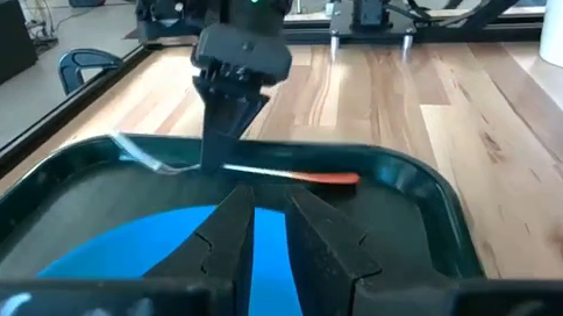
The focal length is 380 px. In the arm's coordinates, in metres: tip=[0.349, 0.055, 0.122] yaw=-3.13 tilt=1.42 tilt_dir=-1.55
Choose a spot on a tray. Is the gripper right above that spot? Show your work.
Tray: at (87, 192)
Where the gripper would land: below the image
Error right in the image ≈ -0.159 m
Error up in the image ≈ 0.187 m
Image right, in the arm's axes = (cos(yaw), sin(yaw)) = (cos(-3.13), sin(-3.13)) = (-1.000, -0.012)
Image up, in the arm's axes = (-sin(yaw), cos(yaw)) = (0.012, -1.000)
Move = error right × image right + error up × image up = -0.159 × (-1.000, -0.012) + 0.187 × (0.012, -1.000) = (0.161, -0.185) m
New position = tip + move = (0.349, 0.055) + (0.161, -0.185) = (0.510, -0.130) m
Distance to move = √(0.161² + (-0.185)²) = 0.245 m
Lined up (within 0.02 m)? 0.245 ≥ 0.02, so no
